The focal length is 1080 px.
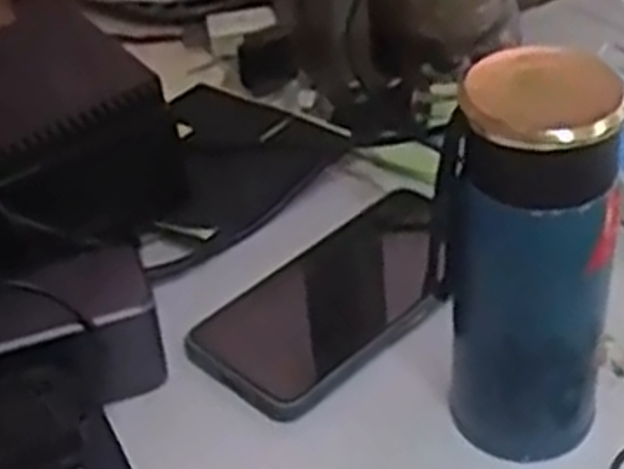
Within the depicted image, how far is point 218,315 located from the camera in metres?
0.533

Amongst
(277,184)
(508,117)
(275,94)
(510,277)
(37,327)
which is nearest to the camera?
(508,117)

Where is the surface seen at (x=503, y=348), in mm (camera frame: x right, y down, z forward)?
(77, 46, 434)

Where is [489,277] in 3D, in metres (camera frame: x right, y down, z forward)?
(0.069, 0.017, 0.418)

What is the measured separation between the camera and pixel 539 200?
0.379 meters

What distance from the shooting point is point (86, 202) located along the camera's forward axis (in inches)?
21.69

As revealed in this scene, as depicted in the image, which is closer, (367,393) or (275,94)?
(367,393)

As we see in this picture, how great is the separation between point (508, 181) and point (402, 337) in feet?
0.505

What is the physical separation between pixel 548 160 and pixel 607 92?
1.30 inches

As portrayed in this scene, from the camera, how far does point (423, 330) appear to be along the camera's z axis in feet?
1.703

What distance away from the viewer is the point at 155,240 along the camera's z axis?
0.587m

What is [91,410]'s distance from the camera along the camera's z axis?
1.511 feet

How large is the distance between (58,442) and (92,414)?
3.4 centimetres

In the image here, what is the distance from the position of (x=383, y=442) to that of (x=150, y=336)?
0.376 feet

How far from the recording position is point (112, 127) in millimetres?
524

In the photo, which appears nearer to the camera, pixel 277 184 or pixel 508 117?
pixel 508 117

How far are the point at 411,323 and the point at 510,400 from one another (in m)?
0.089

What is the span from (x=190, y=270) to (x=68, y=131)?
0.328 feet

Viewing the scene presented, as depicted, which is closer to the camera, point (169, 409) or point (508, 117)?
point (508, 117)

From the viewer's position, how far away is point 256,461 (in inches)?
18.29

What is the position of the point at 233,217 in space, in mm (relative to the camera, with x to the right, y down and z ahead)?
(-42, -9, 590)

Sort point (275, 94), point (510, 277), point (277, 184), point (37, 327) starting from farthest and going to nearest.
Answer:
point (275, 94)
point (277, 184)
point (37, 327)
point (510, 277)

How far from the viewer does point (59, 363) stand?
1.527 feet
